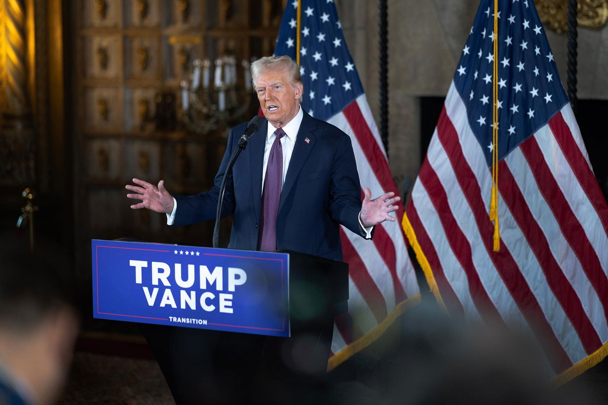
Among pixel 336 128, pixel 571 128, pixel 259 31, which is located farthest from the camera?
pixel 259 31

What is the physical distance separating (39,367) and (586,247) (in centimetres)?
579

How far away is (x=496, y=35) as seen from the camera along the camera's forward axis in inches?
327

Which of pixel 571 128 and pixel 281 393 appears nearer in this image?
pixel 281 393

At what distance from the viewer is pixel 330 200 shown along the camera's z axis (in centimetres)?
623

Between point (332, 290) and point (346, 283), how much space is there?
229 mm

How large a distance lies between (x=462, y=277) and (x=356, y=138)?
1.06m

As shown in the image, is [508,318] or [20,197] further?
[20,197]

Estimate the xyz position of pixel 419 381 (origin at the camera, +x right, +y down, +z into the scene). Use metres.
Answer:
(0.65, 1.02, 9.04)

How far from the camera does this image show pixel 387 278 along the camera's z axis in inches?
350

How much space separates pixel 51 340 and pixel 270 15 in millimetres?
11225

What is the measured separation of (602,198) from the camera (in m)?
7.99

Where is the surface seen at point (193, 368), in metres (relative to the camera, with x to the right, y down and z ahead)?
(-0.36, 0.54, 5.14)

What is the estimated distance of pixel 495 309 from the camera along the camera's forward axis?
27.6ft

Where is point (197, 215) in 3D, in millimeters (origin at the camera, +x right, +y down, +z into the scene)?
(-410, 52, 6121)

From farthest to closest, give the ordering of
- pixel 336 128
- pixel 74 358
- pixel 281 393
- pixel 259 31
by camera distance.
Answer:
pixel 259 31, pixel 74 358, pixel 336 128, pixel 281 393

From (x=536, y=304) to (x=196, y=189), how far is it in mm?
6444

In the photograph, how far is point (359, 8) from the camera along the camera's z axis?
1184cm

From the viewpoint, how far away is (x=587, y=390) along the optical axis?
8.66 meters

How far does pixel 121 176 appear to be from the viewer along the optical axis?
14.9 meters

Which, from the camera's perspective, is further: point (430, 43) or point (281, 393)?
point (430, 43)

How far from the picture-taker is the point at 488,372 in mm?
9187

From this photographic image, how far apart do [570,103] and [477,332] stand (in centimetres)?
151
